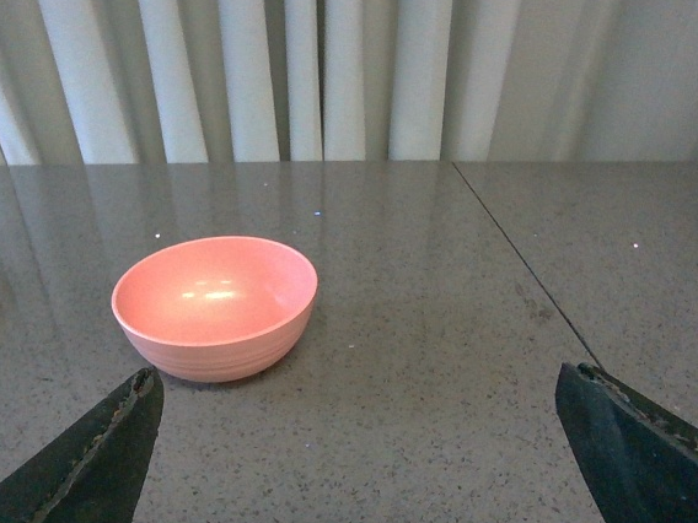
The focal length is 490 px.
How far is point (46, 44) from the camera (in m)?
0.662
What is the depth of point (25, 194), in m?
0.634
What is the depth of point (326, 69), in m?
0.662
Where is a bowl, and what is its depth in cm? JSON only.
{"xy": [216, 305], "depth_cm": 40.1}
